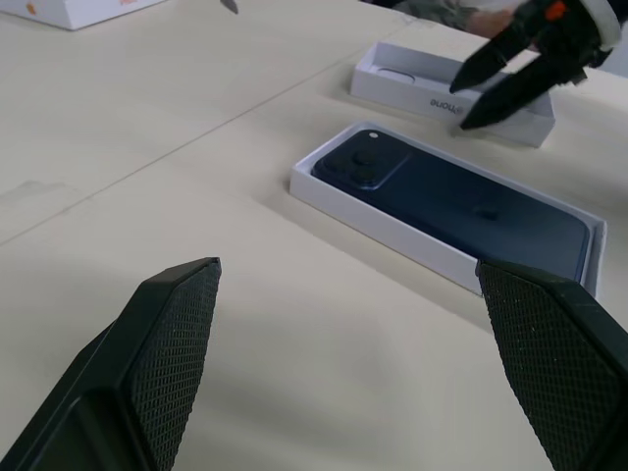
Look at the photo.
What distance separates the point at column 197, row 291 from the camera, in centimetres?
8.6 cm
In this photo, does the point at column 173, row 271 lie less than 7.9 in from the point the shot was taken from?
Yes
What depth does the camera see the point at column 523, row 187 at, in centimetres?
26.0 cm
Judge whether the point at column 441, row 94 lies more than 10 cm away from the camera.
Yes
